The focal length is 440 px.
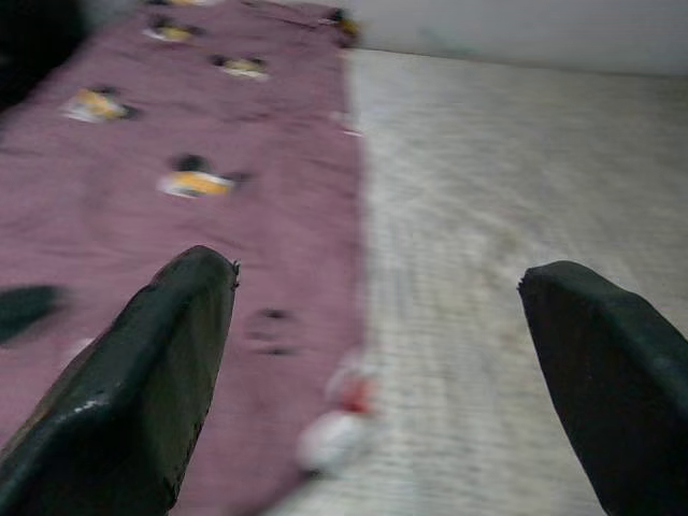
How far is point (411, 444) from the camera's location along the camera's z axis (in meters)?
0.428

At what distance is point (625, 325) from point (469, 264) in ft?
1.897

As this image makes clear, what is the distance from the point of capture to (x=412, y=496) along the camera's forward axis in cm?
39.3

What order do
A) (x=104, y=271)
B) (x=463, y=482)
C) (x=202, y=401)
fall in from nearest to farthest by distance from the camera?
(x=202, y=401), (x=463, y=482), (x=104, y=271)

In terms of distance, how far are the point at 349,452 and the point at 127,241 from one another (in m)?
0.392

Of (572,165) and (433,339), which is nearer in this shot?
(433,339)

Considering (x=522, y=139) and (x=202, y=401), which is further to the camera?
(x=522, y=139)

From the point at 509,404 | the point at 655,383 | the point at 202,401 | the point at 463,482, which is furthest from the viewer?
the point at 509,404

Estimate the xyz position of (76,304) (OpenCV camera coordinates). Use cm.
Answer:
(-29.5, 5.5, 48.9)

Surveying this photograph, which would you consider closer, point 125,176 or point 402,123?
point 125,176

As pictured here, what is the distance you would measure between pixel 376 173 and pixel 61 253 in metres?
0.499

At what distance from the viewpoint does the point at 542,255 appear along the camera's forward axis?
2.172ft

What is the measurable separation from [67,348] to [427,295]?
41.3 centimetres

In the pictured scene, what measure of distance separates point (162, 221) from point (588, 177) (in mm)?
779

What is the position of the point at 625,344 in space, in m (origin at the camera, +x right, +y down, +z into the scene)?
(0.043, 0.014, 0.067)

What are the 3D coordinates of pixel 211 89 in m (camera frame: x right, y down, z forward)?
(-0.276, -0.350, 0.924)

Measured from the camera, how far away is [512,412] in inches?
18.21

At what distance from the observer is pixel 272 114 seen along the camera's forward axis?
878 millimetres

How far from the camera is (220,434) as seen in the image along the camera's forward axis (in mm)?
360

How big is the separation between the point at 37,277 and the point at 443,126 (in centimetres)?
79.3

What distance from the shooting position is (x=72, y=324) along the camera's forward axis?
18.37 inches

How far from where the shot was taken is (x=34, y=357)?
1.425 ft

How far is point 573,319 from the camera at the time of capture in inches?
3.18
